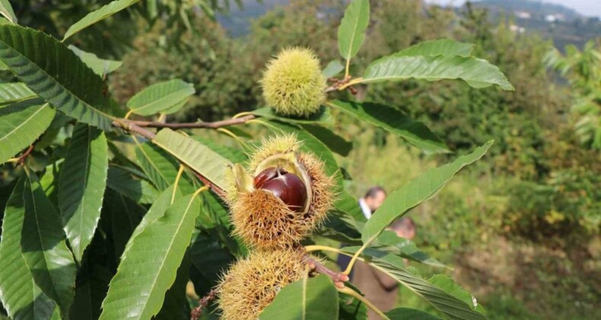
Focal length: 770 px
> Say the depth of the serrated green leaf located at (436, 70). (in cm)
About 54.9 centimeters
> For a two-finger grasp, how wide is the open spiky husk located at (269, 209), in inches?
About 2.4 inches
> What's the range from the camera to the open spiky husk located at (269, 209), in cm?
About 44.5 centimeters
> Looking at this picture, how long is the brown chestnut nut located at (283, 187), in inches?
About 1.3 inches
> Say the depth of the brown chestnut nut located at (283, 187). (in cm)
About 45.4 centimeters
